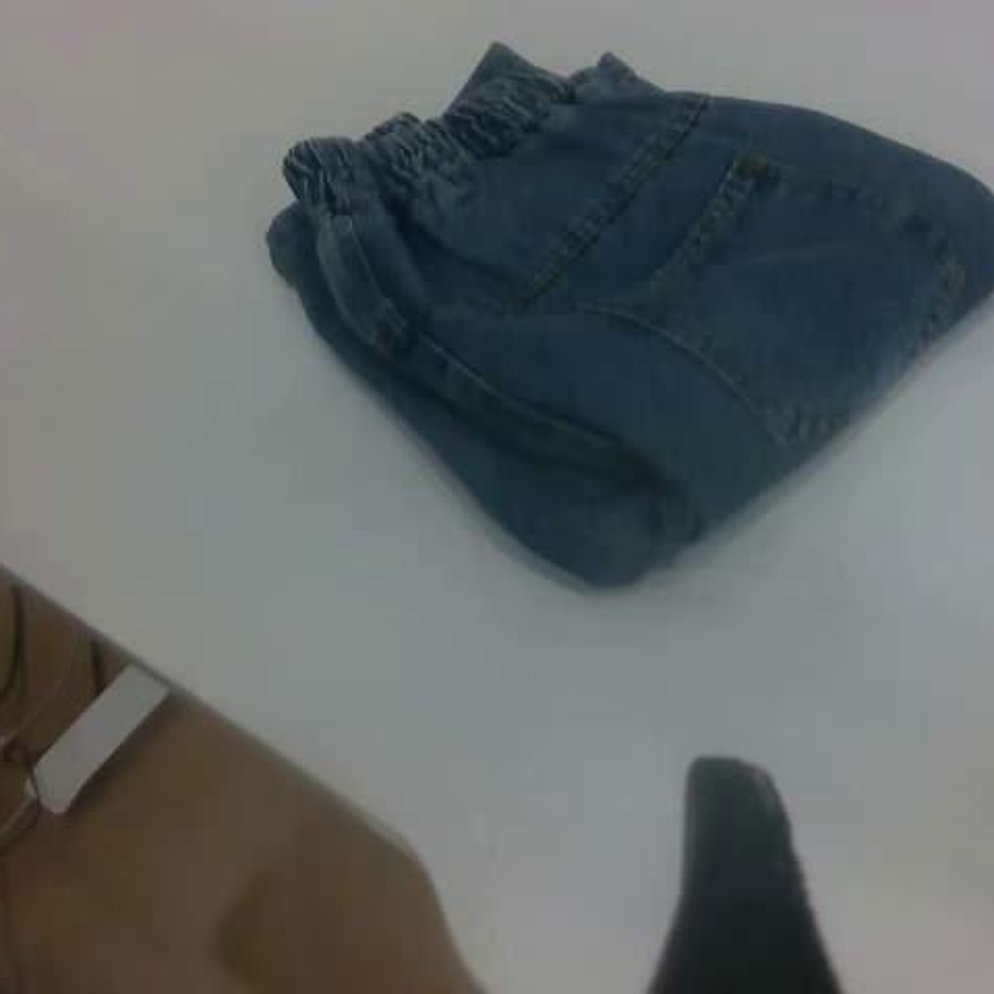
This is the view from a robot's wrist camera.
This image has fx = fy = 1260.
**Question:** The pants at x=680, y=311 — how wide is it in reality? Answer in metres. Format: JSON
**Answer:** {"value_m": 0.219}

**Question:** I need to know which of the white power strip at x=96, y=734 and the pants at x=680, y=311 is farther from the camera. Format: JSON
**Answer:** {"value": "white power strip"}

